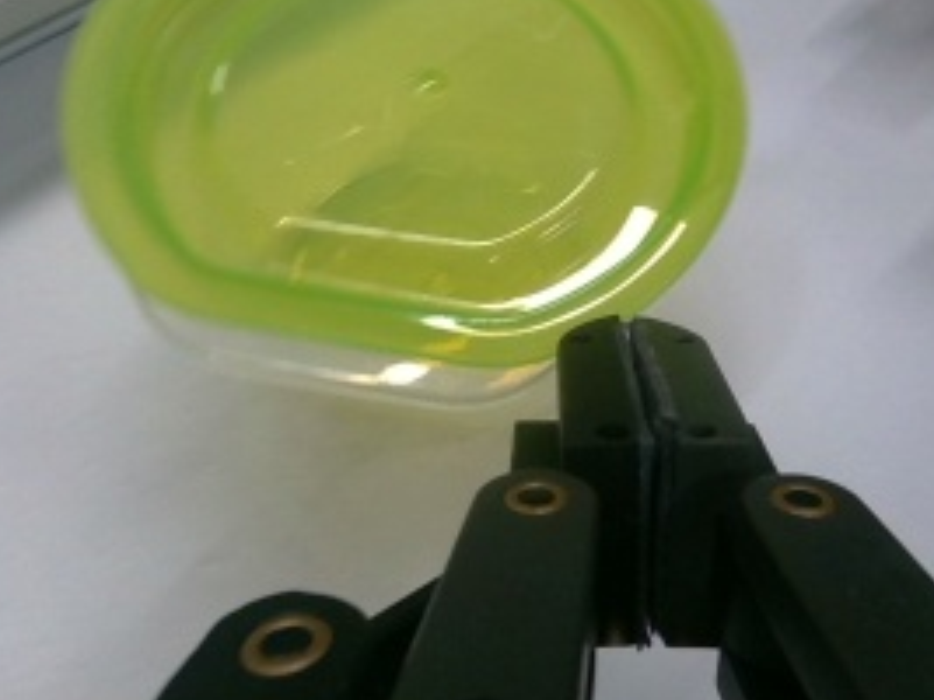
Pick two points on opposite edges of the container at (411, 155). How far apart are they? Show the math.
Actual size ≈ 14.9 cm
Edge pixels: (82, 201), (729, 201)
Size in pixels = 729 - 82 = 647 px
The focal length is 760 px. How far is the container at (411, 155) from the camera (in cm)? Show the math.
Distance = focal length * actual size / size in pixels = 760 * 14.9 / 647 = 17.5 cm
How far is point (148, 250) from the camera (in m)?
0.164
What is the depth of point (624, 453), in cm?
8.5
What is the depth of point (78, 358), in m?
0.159
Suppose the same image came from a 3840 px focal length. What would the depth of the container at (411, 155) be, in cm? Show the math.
Distance = focal length * actual size / size in pixels = 3840 * 14.9 / 647 = 88.4 cm
